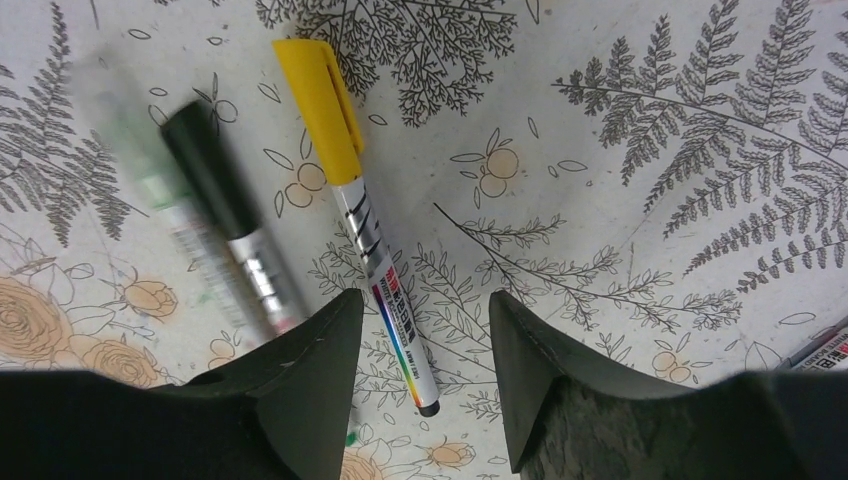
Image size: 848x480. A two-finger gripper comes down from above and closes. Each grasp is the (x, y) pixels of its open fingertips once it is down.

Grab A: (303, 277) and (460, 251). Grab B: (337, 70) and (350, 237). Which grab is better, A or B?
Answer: A

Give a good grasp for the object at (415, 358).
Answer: [[334, 269], [424, 248]]

